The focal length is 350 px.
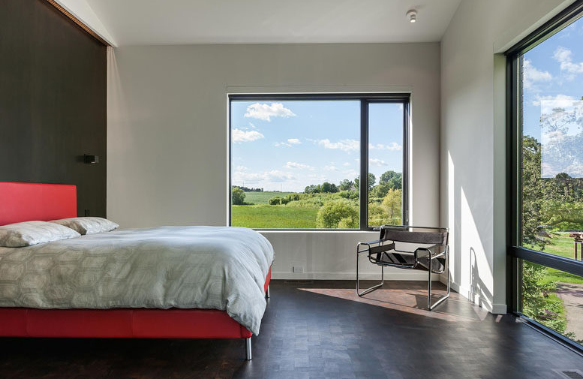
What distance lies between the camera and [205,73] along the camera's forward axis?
4.48m

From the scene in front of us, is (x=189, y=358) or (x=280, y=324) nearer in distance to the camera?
(x=189, y=358)

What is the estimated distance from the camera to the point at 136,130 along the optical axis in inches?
177

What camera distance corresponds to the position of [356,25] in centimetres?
415

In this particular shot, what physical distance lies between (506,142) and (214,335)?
2.95 meters

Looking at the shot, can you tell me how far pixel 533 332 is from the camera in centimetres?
269

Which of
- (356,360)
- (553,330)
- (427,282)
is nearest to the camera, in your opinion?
(356,360)

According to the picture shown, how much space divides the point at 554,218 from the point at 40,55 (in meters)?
4.71

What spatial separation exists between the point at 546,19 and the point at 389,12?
177 centimetres

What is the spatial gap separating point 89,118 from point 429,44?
4.28 meters

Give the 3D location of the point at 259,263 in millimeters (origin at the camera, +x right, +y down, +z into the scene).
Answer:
(-243, 561, 2618)

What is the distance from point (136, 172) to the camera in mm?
4495

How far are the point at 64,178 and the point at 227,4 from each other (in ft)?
8.56

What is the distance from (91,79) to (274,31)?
2.29m

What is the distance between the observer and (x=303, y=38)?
14.3ft

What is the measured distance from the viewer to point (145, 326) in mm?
2194

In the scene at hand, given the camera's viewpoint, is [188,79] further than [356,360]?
Yes

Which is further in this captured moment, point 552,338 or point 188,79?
point 188,79

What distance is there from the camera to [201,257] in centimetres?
218

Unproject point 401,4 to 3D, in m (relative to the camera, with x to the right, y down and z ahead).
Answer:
(1.23, -2.09, 3.88)

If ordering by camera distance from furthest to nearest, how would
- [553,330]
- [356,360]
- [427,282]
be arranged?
[427,282], [553,330], [356,360]

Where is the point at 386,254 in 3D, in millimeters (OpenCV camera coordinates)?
(1024, 698, 3742)

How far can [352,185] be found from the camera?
181 inches
